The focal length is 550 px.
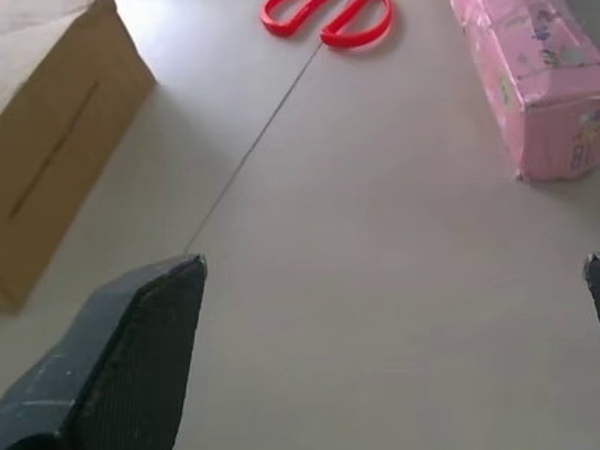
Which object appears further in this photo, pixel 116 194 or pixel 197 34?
pixel 197 34

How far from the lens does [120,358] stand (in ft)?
0.218

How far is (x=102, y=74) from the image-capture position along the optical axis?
0.371 m

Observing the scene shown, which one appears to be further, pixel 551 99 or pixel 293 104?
pixel 293 104

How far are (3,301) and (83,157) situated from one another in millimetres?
100

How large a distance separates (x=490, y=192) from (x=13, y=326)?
271 mm

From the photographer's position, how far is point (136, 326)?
0.071 m

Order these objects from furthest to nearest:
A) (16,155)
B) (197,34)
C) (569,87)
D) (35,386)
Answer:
(197,34) → (16,155) → (569,87) → (35,386)

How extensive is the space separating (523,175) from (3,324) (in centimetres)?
29.7

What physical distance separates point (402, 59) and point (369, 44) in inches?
1.19

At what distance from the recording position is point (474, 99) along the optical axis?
13.31 inches

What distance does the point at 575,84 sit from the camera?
0.257 m

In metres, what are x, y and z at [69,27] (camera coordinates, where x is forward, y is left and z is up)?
(0.347, 0.139, 0.120)

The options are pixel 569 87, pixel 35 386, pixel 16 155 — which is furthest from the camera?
pixel 16 155

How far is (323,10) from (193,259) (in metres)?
0.371

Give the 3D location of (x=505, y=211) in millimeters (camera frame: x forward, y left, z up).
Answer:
(286, -109, 7)

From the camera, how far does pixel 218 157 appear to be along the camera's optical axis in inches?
14.04

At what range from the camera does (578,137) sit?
0.267 metres

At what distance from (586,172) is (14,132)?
0.312 metres

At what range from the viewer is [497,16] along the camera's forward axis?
0.307 m

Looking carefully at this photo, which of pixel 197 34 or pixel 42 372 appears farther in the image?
pixel 197 34

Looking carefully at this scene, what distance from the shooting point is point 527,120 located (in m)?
0.268

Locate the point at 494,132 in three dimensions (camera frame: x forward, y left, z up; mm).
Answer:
(320, -115, 55)
